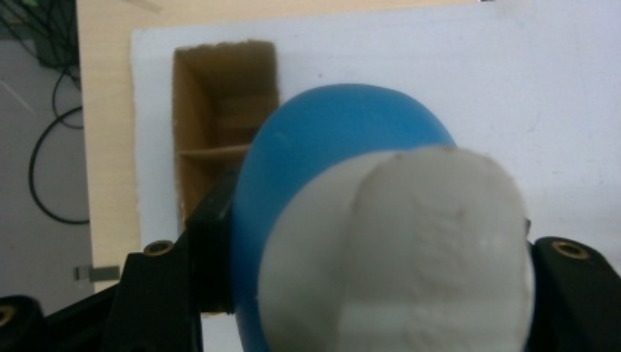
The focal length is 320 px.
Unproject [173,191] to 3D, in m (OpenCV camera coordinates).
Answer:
(-0.200, 0.022, 0.463)

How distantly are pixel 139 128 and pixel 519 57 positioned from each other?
1.882ft

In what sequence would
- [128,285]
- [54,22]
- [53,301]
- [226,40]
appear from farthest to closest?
[53,301] → [54,22] → [226,40] → [128,285]

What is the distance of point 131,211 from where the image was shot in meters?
0.47

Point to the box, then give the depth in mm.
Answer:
[220,138], 453 mm

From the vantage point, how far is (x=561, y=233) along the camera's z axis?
18.09 inches

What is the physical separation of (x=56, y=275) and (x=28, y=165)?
42.6 centimetres

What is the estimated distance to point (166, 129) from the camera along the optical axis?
1.533 ft

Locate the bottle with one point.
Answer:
(322, 147)

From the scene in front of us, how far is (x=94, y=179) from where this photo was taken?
0.48 m

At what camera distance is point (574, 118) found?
467mm

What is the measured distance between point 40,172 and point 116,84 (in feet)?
3.34

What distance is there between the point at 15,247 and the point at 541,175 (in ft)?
5.35

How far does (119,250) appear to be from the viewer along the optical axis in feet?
1.55

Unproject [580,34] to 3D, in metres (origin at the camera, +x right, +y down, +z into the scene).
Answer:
(0.405, -0.213, 0.474)

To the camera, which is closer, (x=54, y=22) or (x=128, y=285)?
(x=128, y=285)

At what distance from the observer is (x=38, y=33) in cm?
109.8

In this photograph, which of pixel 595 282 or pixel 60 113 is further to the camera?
pixel 60 113

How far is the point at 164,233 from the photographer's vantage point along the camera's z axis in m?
0.46
